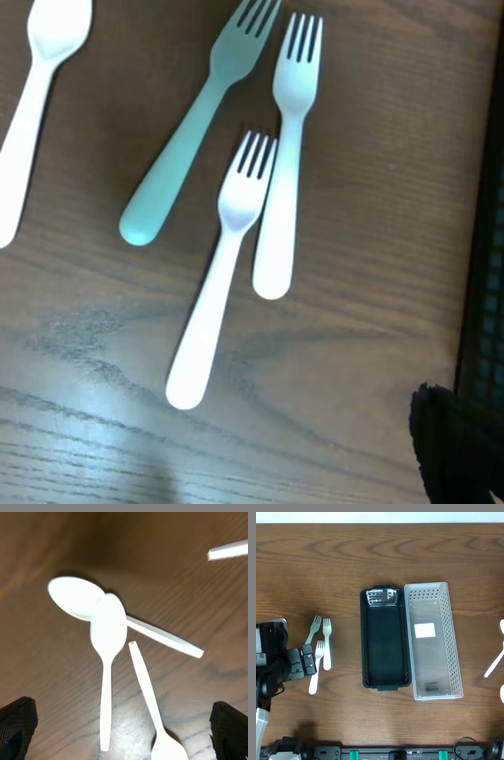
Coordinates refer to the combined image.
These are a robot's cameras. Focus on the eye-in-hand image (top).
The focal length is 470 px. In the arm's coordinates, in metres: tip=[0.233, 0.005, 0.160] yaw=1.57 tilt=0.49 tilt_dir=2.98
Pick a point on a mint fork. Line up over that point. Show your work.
Mint fork: at (194, 125)
Where the gripper would land: (161, 312)
Error right in the picture ~ 0.016 m
Error up in the picture ~ 0.108 m
Picture right, in the arm's axes = (cos(yaw), sin(yaw)) = (cos(1.57), sin(1.57)) = (0.001, 1.000)
Picture up, in the arm's axes = (-sin(yaw), cos(yaw)) = (-1.000, 0.001)
Move = error right * picture right + error up * picture up = 0.016 * (0.001, 1.000) + 0.108 * (-1.000, 0.001) = (-0.108, 0.016) m
Target = tip + move = (0.233, 0.005) + (-0.108, 0.016) = (0.125, 0.021) m
Length of the move = sqrt((-0.108)**2 + 0.016**2) = 0.109 m
Lined up before the move (within 0.02 m)? 0.109 >= 0.02, so no
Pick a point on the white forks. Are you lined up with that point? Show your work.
White forks: at (222, 261)
Where the gripper would land: (161, 312)
Error right in the picture ~ 0.034 m
Error up in the picture ~ 0.030 m
Picture right, in the arm's axes = (cos(yaw), sin(yaw)) = (cos(1.57), sin(1.57)) = (0.001, 1.000)
Picture up, in the arm's axes = (-sin(yaw), cos(yaw)) = (-1.000, 0.001)
Move = error right * picture right + error up * picture up = 0.034 * (0.001, 1.000) + 0.030 * (-1.000, 0.001) = (-0.030, 0.034) m
Target = tip + move = (0.233, 0.005) + (-0.030, 0.034) = (0.203, 0.039) m
Length of the move = sqrt((-0.030)**2 + 0.034**2) = 0.045 m
Lined up (within 0.02 m)? 0.045 >= 0.02, so no
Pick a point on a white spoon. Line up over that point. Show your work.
White spoon: at (32, 109)
Where the gripper would land: (161, 312)
Error right in the picture ~ -0.075 m
Error up in the picture ~ 0.114 m
Picture right, in the arm's axes = (cos(yaw), sin(yaw)) = (cos(1.57), sin(1.57)) = (0.001, 1.000)
Picture up, in the arm's axes = (-sin(yaw), cos(yaw)) = (-1.000, 0.001)
Move = error right * picture right + error up * picture up = -0.075 * (0.001, 1.000) + 0.114 * (-1.000, 0.001) = (-0.114, -0.075) m
Target = tip + move = (0.233, 0.005) + (-0.114, -0.075) = (0.119, -0.070) m
Length of the move = sqrt((-0.114)**2 + (-0.075)**2) = 0.136 m
Lined up before the move (within 0.02 m)? 0.136 >= 0.02, so no
